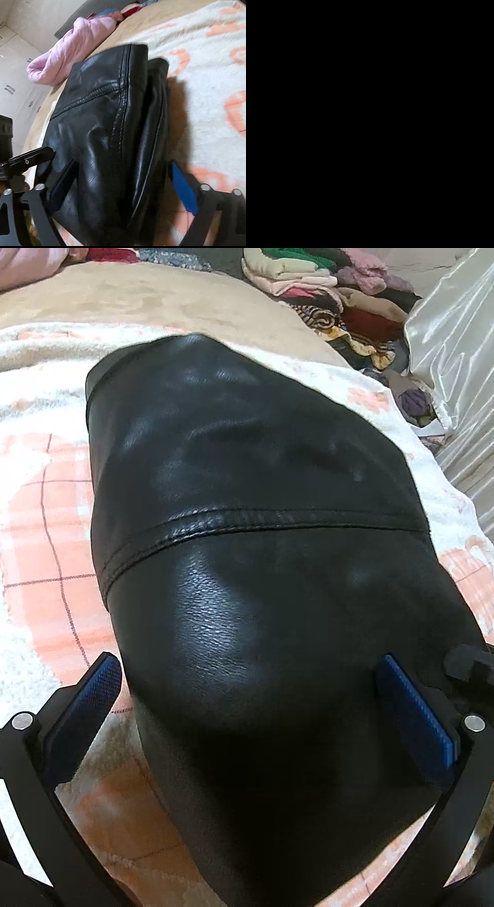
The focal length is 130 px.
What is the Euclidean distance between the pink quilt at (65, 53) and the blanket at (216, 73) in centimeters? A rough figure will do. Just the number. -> 100
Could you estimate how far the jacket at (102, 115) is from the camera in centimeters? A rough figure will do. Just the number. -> 13
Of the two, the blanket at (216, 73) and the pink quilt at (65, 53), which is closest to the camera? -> blanket
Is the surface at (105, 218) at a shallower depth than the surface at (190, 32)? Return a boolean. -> True
